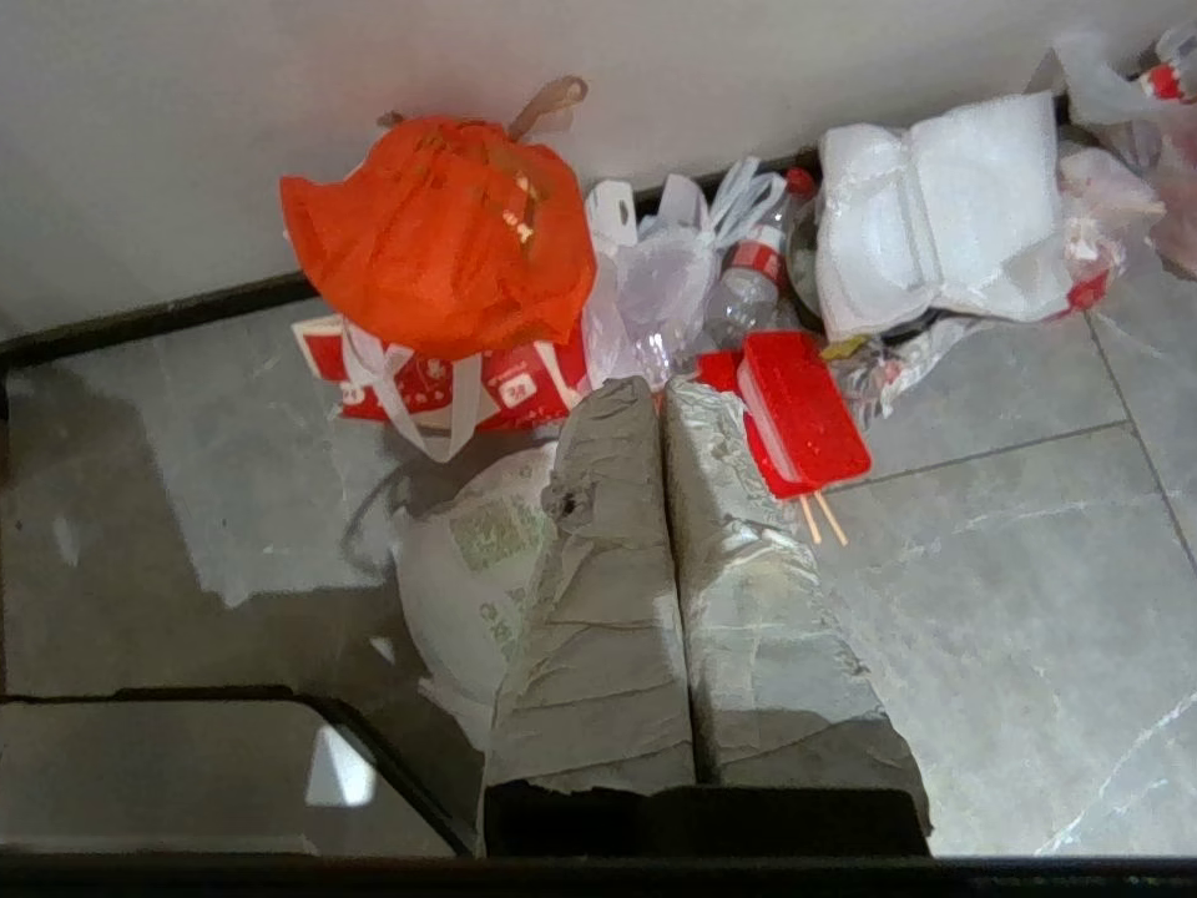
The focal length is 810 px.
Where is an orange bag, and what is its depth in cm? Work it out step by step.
Pixel: (440, 241)
Edges: (296, 252), (583, 207)
Size in pixels = √((583 − 296)² + (252 − 207)²) = 291 px
True size ≈ 23.1 cm
Depth = focal length × true size / size in pixels = 810 × 23.1 / 291 = 64.3 cm
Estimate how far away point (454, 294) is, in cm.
61.3
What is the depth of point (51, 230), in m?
0.733
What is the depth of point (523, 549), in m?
0.696
